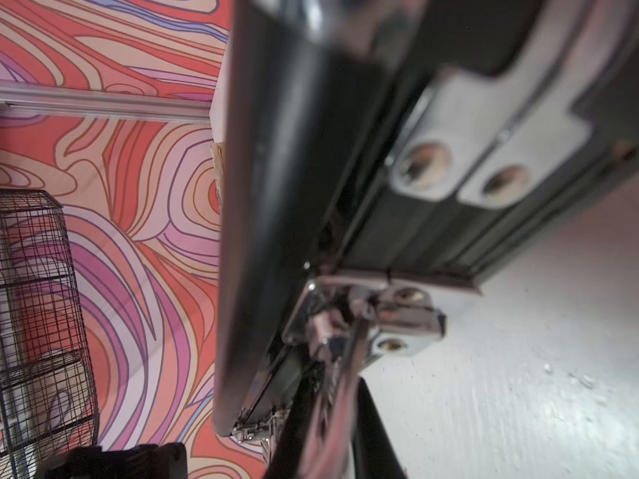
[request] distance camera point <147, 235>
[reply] 586 millimeters
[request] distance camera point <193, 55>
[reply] 507 millimeters
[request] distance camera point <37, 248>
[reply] 484 millimeters
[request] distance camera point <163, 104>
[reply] 609 millimeters
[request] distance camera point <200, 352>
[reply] 608 millimeters
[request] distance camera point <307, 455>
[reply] 61 millimeters
